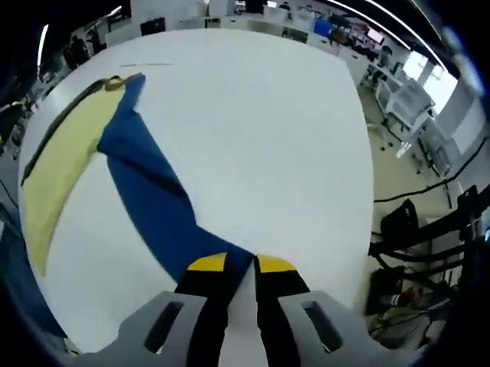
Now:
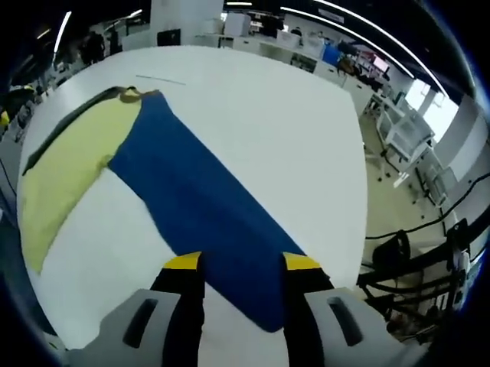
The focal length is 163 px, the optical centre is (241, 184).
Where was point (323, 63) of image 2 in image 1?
[315, 34]
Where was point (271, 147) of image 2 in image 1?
[260, 109]
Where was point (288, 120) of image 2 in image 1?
[278, 83]
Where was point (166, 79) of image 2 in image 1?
[151, 64]
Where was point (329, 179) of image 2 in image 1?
[328, 137]
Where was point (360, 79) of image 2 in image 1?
[355, 49]
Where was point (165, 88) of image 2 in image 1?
[149, 70]
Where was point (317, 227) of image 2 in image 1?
[318, 188]
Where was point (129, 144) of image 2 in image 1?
[114, 126]
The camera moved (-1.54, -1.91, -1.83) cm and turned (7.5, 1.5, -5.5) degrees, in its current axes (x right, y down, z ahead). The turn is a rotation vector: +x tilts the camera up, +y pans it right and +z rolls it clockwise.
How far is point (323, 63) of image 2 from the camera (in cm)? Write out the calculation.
In image 1: (315, 34)
Lens distortion: too large to triangulate
Depth by eye ≈ 134.6 cm
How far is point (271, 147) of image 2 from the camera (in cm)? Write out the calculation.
In image 1: (260, 109)
Lens distortion: too large to triangulate
Depth by eye ≈ 24.1 cm
